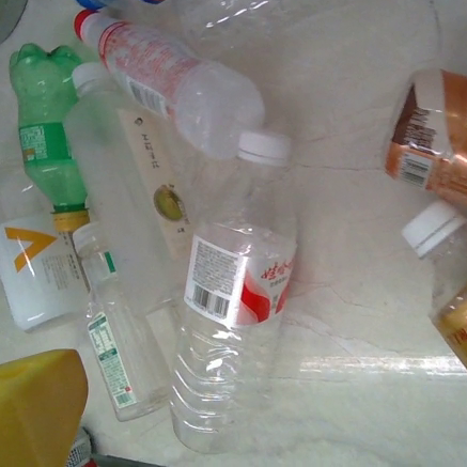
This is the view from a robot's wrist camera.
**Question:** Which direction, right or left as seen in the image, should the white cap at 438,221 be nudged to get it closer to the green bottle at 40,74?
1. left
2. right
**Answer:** 1. left

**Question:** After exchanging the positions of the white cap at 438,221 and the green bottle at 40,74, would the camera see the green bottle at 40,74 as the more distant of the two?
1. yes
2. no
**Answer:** 2. no

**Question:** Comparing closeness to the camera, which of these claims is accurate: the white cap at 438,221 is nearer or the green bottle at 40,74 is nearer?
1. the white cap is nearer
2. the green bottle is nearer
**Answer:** 1. the white cap is nearer

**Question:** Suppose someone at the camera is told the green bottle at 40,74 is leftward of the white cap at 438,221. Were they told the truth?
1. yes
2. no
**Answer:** 1. yes

